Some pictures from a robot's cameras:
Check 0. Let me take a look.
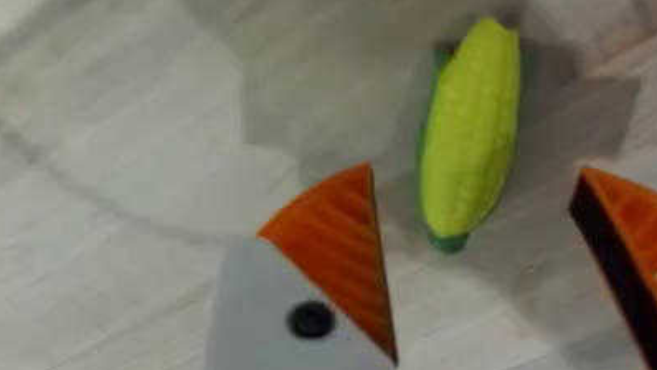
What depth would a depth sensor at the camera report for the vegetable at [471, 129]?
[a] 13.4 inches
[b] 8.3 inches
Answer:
[b]
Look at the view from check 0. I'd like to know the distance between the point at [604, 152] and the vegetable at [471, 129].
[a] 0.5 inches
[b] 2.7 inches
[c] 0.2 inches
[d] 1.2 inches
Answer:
[b]
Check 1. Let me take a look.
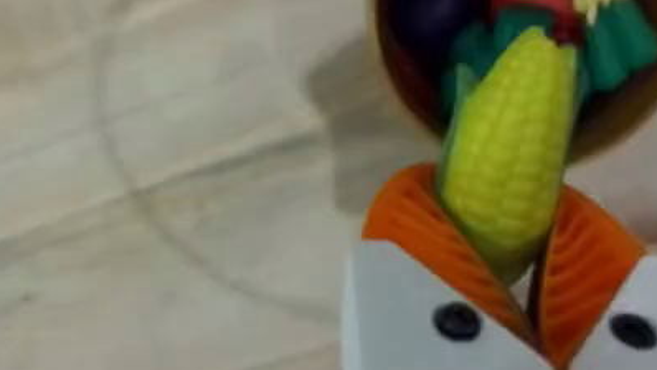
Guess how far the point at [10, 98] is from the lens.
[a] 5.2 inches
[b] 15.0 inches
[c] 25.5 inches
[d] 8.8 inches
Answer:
[b]
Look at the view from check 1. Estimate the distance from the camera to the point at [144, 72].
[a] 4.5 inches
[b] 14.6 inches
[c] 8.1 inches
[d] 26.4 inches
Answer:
[b]
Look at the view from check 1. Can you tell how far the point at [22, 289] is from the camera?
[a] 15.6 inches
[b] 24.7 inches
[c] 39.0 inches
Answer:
[a]
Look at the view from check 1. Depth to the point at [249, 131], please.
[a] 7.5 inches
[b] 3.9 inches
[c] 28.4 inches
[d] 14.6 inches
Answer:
[d]
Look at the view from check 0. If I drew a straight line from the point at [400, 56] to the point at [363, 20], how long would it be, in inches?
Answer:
0.8 inches
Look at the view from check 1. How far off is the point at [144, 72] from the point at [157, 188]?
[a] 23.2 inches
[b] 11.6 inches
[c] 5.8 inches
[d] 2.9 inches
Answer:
[d]
